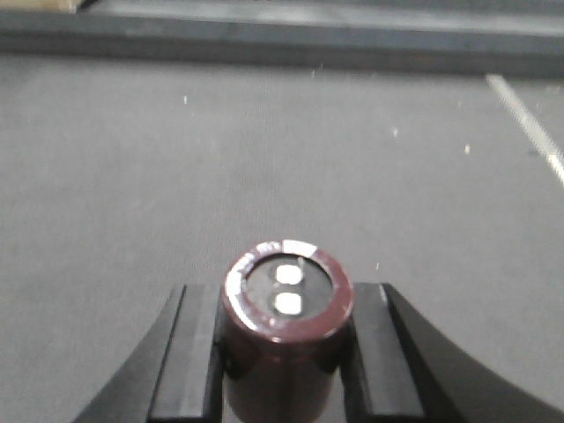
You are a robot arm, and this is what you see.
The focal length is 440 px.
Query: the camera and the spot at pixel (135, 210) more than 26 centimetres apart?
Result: yes
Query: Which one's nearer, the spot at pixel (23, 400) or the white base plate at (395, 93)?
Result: This photo doesn't show any white base plate.
